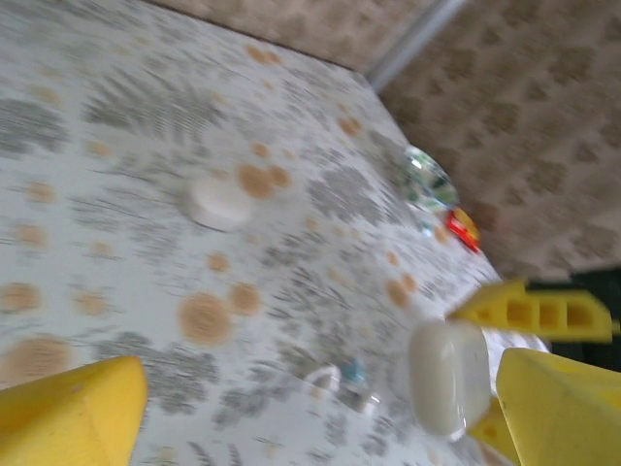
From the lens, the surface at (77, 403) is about 0.069 m away.
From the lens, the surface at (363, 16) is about 0.702 m away.
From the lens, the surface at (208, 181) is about 0.331 m away.
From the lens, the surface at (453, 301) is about 0.552 m away.
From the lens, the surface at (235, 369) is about 0.281 m away.
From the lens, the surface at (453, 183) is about 0.806 m away.
